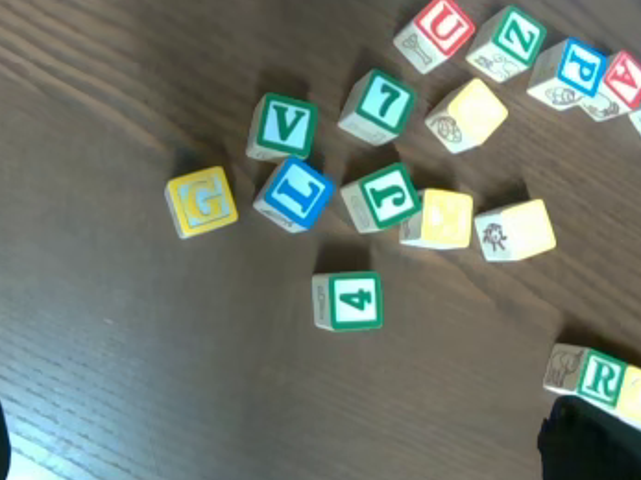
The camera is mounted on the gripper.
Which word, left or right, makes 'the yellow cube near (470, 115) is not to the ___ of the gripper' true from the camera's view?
left
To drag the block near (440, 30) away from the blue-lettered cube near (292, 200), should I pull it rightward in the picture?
yes
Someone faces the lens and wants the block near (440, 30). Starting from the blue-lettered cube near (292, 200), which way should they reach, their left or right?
left
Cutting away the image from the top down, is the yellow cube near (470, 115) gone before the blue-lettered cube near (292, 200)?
yes
